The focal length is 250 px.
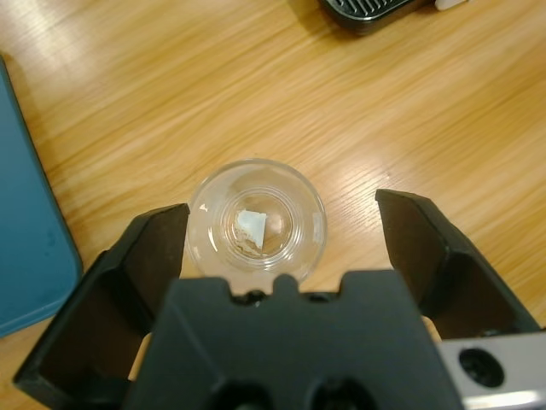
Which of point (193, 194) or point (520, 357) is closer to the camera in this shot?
point (520, 357)

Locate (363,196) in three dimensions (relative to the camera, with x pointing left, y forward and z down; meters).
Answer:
(-0.071, 0.214, -0.021)

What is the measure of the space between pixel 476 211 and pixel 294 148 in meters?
0.169

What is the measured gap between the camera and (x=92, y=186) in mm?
198

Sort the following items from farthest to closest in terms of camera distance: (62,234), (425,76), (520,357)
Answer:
(425,76) > (62,234) > (520,357)

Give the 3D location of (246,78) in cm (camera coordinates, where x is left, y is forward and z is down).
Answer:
(2.6, 20.6, -11.7)

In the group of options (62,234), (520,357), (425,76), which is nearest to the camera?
(520,357)

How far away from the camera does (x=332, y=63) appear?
0.211 m

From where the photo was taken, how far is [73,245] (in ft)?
0.638

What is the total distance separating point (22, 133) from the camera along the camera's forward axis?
0.187 metres

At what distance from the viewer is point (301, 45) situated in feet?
0.686

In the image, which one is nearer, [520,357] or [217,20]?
[520,357]

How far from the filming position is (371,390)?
0.039 metres

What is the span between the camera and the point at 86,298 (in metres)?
0.065

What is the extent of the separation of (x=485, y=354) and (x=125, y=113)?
0.810ft

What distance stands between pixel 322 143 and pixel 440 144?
10.4cm

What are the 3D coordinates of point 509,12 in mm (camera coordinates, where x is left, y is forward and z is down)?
(-218, 223, -197)

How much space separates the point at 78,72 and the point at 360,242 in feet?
0.872

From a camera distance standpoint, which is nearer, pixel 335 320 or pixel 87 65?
pixel 335 320

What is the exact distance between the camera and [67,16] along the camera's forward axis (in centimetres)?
19.5

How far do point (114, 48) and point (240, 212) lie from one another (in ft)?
0.538

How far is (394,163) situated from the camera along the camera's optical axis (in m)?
0.216

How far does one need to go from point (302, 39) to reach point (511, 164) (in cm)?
21.4
